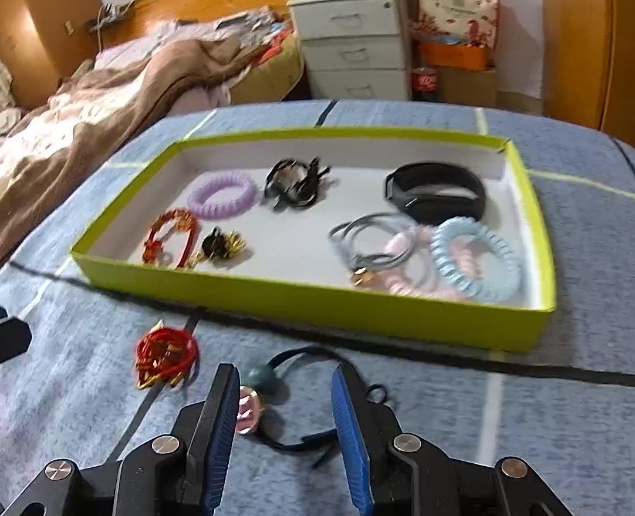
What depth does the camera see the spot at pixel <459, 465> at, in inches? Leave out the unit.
2.8
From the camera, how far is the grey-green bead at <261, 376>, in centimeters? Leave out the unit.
14.6
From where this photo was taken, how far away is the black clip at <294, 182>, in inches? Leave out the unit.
9.7
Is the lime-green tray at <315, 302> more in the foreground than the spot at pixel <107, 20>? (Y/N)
Y.
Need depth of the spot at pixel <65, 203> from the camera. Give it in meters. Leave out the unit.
0.326
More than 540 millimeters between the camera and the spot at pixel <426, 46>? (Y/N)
Y.
